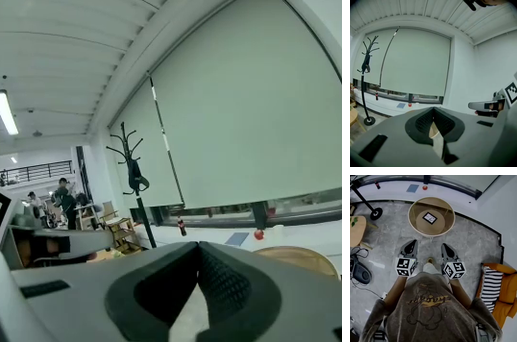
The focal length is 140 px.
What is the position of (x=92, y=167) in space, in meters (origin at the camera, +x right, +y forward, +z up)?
(-2.224, 4.044, 0.098)

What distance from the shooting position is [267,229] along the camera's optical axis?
40.65 inches

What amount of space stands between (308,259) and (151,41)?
2.458 meters

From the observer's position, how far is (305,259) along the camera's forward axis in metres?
0.505

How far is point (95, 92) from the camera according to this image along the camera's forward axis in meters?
2.457

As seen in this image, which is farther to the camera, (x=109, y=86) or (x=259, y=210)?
(x=109, y=86)

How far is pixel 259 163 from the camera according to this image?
985mm

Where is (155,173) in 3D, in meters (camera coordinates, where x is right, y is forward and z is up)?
(-0.221, 2.049, -0.033)

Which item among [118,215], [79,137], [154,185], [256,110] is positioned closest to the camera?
[256,110]

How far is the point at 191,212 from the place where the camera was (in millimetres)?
1969

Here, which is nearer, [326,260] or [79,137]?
[326,260]

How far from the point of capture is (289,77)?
27.67 inches

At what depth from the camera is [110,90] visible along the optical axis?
2.247 meters

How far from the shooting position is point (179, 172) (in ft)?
5.498

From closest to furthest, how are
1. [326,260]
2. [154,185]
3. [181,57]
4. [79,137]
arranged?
[326,260], [181,57], [154,185], [79,137]

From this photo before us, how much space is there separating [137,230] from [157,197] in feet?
3.098

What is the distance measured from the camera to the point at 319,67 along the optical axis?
0.528 meters

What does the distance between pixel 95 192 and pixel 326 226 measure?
4.972 meters

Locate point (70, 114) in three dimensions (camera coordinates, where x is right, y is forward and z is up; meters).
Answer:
(-2.152, 2.791, 1.180)

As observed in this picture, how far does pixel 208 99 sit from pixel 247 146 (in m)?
0.585

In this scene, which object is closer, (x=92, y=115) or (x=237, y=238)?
(x=237, y=238)

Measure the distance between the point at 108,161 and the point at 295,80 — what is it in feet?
10.714

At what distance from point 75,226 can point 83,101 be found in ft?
10.446
